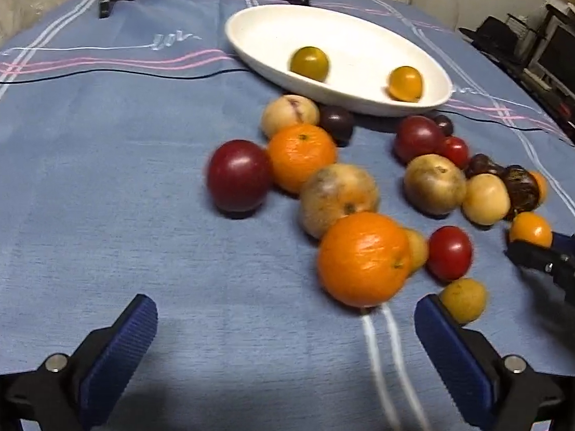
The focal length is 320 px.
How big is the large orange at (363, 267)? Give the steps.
Physical size ≈ 4.5 cm
Opposite edges: (344, 304), (391, 217)
Size in pixels = √((391 - 344)² + (304 - 217)²) = 99 px
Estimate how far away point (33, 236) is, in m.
0.14
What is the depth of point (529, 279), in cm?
18.3
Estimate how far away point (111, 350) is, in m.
0.07
